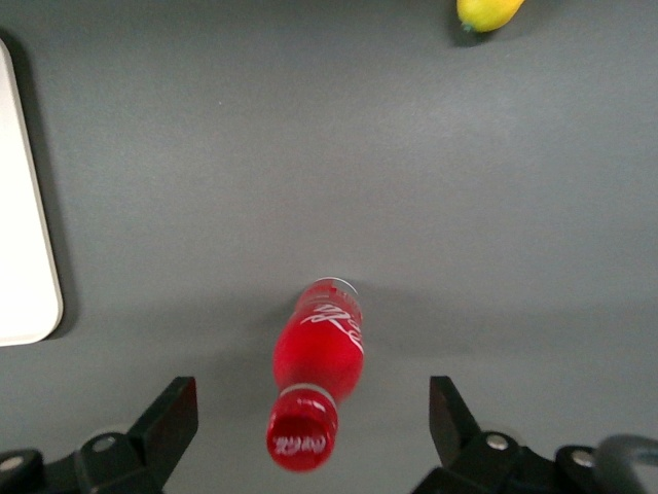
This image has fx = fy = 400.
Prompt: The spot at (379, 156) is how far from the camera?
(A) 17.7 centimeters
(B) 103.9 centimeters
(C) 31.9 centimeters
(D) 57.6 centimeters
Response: C

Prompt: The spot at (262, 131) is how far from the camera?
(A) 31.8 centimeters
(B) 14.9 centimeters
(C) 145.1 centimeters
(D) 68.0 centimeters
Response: A

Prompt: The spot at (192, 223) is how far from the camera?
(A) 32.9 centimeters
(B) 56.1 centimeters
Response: A

